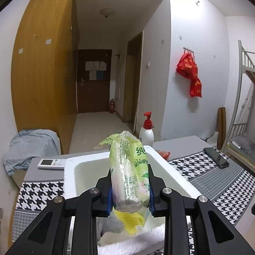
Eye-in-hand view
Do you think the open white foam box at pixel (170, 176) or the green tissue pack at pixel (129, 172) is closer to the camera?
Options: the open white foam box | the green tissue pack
the green tissue pack
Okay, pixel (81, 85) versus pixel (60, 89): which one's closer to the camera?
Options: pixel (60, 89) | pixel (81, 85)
pixel (60, 89)
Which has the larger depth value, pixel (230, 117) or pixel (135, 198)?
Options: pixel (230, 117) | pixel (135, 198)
pixel (230, 117)
